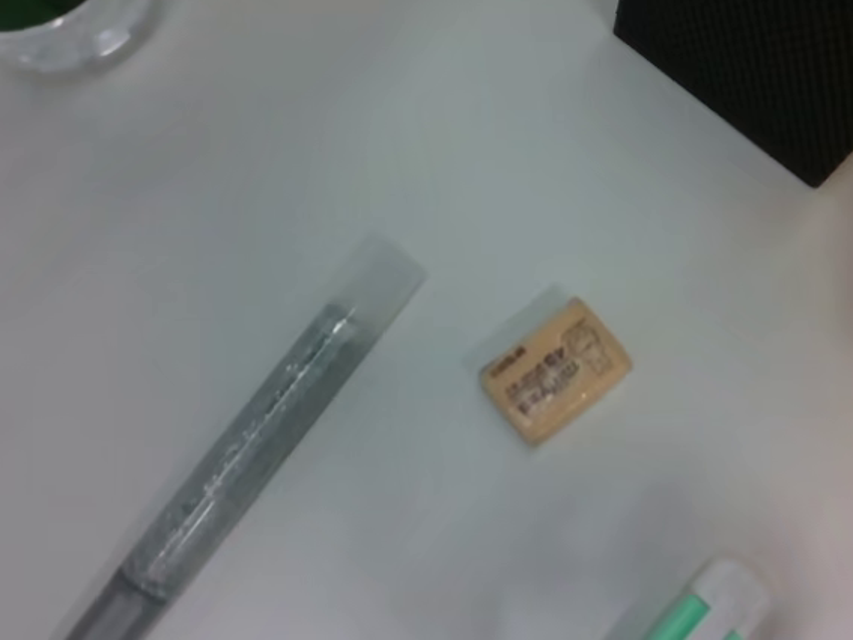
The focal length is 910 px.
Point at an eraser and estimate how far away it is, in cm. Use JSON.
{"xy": [558, 371], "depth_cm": 21.8}
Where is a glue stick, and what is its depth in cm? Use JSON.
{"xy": [727, 606], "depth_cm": 20.8}
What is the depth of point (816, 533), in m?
0.214
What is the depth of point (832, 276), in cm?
23.2
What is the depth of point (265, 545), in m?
0.216
